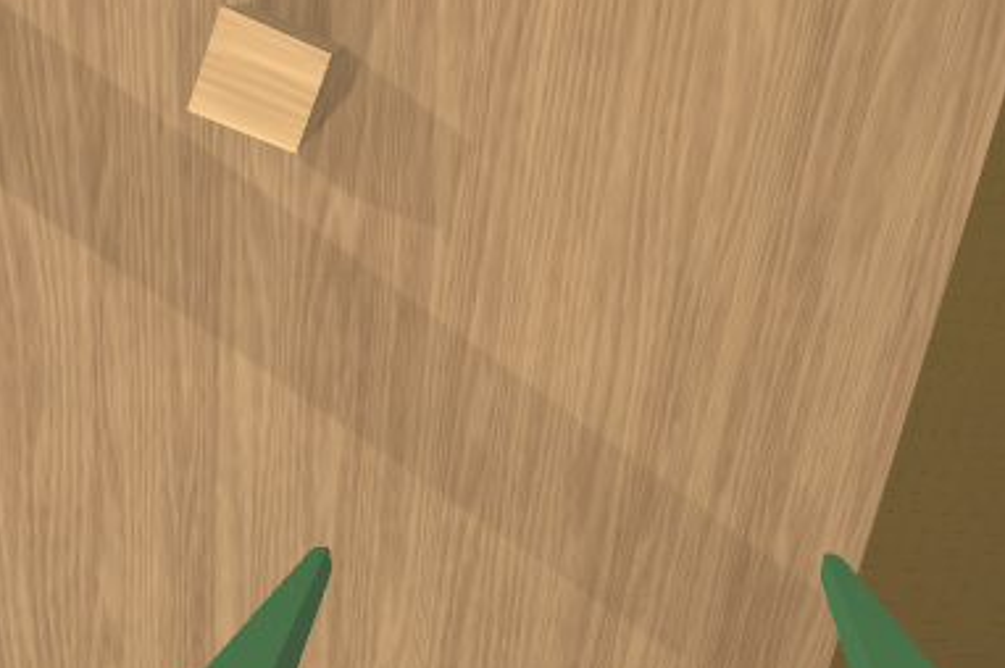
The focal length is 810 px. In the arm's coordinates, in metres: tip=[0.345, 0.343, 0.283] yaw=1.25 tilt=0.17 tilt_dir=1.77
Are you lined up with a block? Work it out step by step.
Block: pixel (267, 77)
Spot straight below the gripper: (498, 176)
Error right in the image ≈ -0.082 m
Error up in the image ≈ 0.045 m
Image right, in the arm's axes = (cos(yaw), sin(yaw)) = (cos(1.25), sin(1.25)) = (0.315, 0.949)
Image up, in the arm's axes = (-sin(yaw), cos(yaw)) = (-0.949, 0.315)
Move = error right * image right + error up * image up = -0.082 * (0.315, 0.949) + 0.045 * (-0.949, 0.315) = (-0.069, -0.064) m
Goal = tip + move = (0.345, 0.343) + (-0.069, -0.064) = (0.276, 0.279) m
Length of the move = sqrt((-0.069)^2 + (-0.064)^2) = 0.094 m
Lined up (within 0.02 m)? 0.094 >= 0.02, so no
